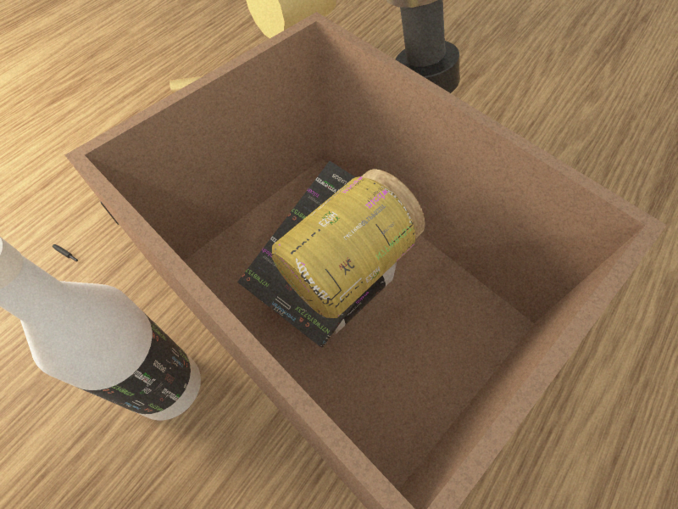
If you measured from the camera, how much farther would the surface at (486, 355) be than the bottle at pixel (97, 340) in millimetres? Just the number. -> 203
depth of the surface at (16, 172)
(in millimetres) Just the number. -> 641
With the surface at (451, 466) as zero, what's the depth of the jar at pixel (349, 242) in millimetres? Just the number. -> 89
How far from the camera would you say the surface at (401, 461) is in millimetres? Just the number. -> 447
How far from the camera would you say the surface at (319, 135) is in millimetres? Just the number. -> 611
